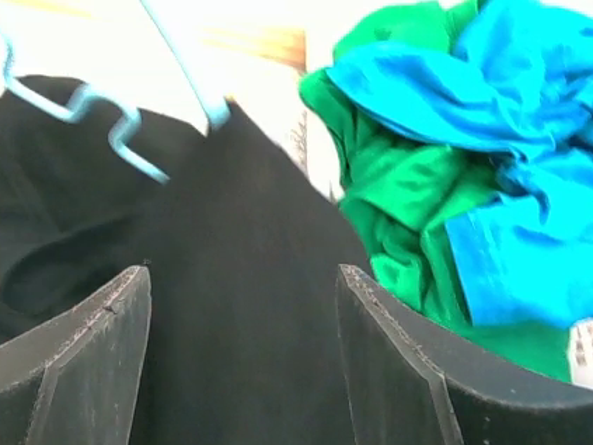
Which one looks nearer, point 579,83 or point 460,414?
point 460,414

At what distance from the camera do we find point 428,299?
0.330m

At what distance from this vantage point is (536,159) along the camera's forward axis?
0.344 m

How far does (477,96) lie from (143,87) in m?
0.285

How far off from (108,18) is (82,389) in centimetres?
47.1

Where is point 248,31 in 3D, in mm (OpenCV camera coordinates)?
(-44, -175, 500)

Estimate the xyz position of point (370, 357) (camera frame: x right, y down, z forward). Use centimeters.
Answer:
(1.5, 2.7, 11.3)

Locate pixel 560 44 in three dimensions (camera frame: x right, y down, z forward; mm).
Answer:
(167, -114, 362)

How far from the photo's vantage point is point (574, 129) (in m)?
0.373

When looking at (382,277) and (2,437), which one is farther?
(382,277)

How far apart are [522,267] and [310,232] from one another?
0.145m

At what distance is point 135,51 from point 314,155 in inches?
8.88

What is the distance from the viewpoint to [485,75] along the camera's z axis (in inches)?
14.46

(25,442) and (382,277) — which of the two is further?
(382,277)

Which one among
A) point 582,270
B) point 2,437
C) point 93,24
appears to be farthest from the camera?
point 93,24

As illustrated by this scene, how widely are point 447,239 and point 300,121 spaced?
0.237m

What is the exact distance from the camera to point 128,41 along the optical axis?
1.624 ft

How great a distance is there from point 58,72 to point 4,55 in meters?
0.046

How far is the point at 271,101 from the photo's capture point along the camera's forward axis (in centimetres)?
51.8

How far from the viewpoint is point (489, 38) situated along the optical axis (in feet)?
1.237

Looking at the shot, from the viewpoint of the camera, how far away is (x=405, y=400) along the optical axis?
0.290 ft

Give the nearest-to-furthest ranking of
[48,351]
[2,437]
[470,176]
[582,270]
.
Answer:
[2,437] < [48,351] < [582,270] < [470,176]

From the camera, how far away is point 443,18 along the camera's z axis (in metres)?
0.431
